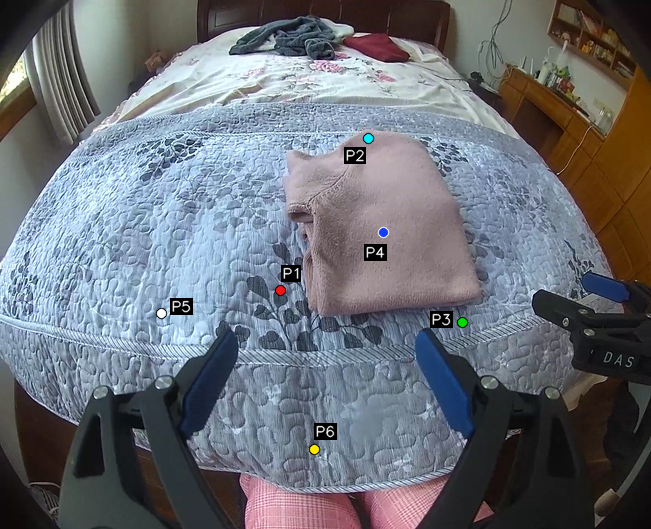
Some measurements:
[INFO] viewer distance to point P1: 30.2cm
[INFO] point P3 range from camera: 28.8cm
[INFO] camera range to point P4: 28.5cm
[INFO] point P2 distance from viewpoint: 35.7cm
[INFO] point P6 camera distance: 21.1cm
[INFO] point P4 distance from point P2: 18.0cm
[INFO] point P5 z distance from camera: 26.2cm
